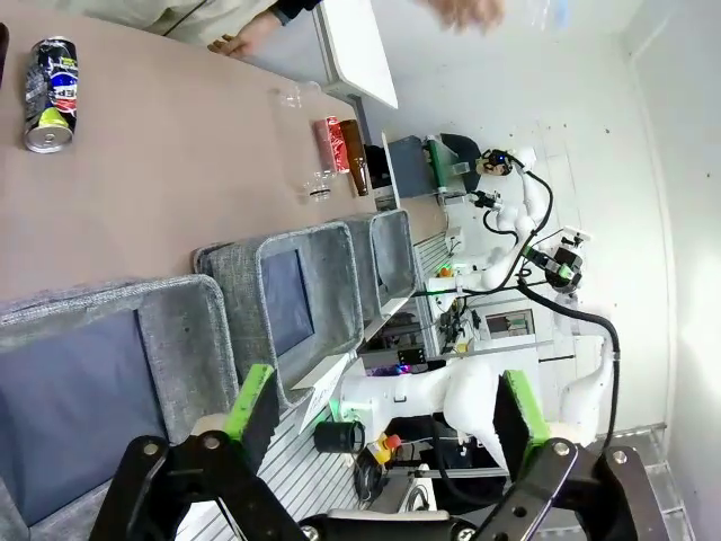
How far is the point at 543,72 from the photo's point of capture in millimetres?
2532

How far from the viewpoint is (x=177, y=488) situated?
87 millimetres

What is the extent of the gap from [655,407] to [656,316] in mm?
815

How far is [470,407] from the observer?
89.2cm

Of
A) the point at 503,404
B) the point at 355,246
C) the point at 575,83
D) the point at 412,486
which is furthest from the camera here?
the point at 575,83

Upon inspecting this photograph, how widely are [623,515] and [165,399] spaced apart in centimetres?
43.5

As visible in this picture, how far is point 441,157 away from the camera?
2.112m

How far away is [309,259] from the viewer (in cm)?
72.6

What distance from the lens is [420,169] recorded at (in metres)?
2.004

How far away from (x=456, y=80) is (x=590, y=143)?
3.668 feet

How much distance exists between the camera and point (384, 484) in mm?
1175

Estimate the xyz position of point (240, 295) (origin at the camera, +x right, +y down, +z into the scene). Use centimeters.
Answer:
(-15.0, 0.5, 46.0)

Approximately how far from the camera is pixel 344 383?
1072 millimetres

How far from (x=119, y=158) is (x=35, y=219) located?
136 millimetres

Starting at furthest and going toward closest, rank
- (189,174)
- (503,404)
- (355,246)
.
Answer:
(355,246) > (189,174) > (503,404)

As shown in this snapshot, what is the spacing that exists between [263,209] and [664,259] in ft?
9.922

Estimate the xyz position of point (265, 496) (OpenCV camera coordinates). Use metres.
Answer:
(-0.023, 0.045, 0.080)

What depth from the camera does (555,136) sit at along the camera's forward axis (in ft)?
8.642

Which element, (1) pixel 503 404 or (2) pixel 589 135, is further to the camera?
(2) pixel 589 135

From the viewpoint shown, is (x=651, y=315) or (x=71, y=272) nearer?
(x=71, y=272)

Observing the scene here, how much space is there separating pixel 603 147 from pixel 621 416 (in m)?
2.179

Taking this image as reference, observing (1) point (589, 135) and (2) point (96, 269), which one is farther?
(1) point (589, 135)

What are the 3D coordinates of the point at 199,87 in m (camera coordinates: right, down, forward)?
(-0.257, -0.310, 0.530)
